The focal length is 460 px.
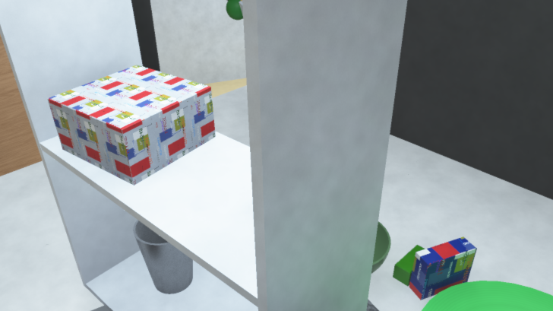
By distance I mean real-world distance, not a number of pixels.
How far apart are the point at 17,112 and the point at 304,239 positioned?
144.9cm

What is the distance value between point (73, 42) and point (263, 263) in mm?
393

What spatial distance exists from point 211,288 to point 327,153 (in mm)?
421

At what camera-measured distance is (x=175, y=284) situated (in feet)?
2.175

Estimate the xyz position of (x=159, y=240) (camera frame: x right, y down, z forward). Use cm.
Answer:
(-17.7, 12.8, 69.3)

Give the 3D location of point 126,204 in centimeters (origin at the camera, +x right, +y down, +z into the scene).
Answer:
(-14.9, 4.9, 45.5)

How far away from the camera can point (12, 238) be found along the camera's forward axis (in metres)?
0.799

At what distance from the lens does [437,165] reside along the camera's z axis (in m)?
0.982

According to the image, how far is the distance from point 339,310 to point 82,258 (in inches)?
16.02

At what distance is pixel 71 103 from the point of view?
50.2 centimetres

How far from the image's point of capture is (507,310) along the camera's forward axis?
648mm

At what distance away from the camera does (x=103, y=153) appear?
1.614 feet

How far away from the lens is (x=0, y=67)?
1413 mm

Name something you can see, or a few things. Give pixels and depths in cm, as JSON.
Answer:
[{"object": "box", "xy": [441, 267], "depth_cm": 65.1}, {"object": "ball", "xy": [234, 8], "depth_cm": 111.7}]

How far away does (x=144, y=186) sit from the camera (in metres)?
0.482
